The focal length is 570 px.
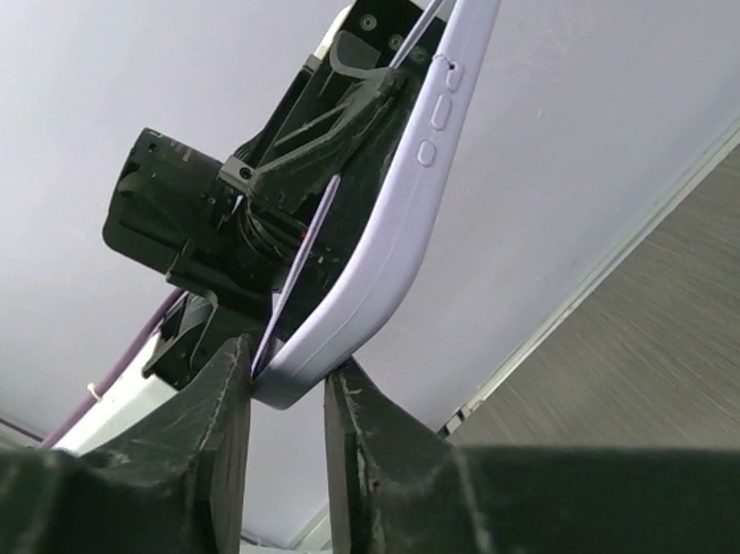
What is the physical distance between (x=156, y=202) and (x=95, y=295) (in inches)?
17.09

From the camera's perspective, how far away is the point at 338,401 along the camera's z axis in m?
0.115

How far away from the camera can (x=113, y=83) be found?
58.3cm

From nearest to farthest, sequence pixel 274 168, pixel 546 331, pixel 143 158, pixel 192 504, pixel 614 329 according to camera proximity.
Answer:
1. pixel 192 504
2. pixel 274 168
3. pixel 143 158
4. pixel 614 329
5. pixel 546 331

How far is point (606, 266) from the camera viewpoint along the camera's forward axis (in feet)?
2.415

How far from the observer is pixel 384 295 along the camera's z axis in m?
0.112

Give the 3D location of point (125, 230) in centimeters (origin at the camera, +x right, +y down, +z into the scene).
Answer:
(-13.7, -2.6, 30.7)

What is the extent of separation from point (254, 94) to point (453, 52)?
0.523 m

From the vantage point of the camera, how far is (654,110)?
28.49 inches

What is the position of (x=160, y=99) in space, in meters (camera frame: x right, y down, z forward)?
(-0.227, -0.192, 0.600)

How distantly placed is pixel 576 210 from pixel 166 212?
58.7 cm

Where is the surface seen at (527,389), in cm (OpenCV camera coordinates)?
(18.1, 13.2, 69.2)

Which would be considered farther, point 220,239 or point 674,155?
point 674,155

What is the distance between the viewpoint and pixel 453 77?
135 mm

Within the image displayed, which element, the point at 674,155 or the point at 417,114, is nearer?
the point at 417,114

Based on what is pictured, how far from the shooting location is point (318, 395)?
2.567ft

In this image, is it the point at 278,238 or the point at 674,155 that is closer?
the point at 278,238

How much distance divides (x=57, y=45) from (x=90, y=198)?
0.536 ft

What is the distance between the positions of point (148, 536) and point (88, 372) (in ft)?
2.450

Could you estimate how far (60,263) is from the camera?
644 mm

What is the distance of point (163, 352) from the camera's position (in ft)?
1.091

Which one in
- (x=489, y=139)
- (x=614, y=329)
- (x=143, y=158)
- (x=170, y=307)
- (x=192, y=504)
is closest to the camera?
(x=192, y=504)

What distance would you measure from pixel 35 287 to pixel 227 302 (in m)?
0.460
